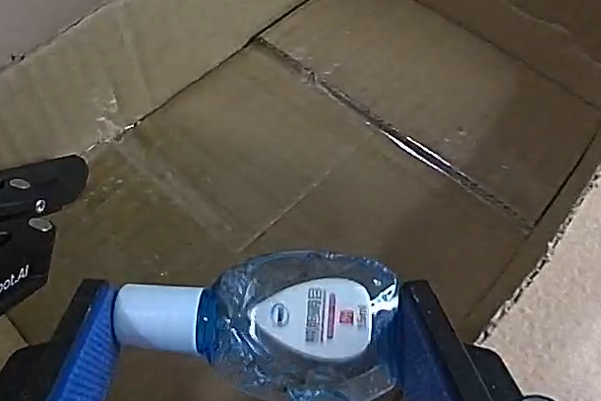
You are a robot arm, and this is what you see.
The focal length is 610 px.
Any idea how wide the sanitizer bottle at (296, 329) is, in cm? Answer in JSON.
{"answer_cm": 2.6}
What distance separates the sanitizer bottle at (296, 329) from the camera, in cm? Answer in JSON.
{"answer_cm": 10.4}
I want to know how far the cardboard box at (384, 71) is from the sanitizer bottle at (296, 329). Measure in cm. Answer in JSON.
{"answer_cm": 18.2}
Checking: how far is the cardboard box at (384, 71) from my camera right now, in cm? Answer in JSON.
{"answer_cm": 26.7}
